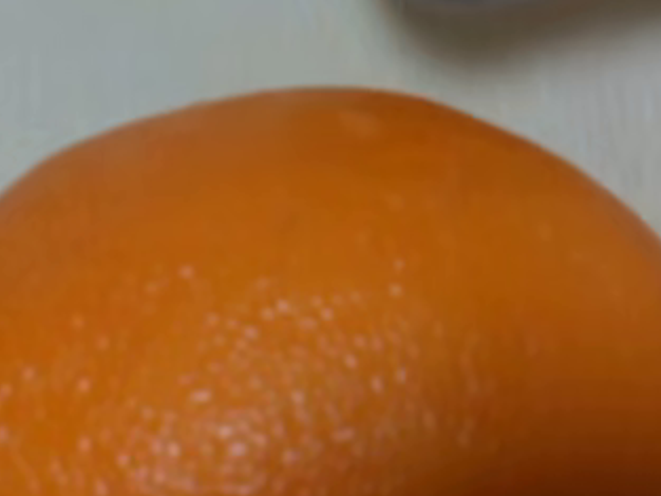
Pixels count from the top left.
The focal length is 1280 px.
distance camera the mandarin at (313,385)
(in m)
It's about 0.078 m away.
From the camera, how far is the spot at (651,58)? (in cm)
I'd estimate 18.0 cm.
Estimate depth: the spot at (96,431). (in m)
0.078 m, roughly.
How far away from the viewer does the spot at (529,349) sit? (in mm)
It's about 82 mm away.
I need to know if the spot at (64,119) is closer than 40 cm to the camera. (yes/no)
yes
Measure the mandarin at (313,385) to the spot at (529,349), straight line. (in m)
Best guess: 0.014 m.
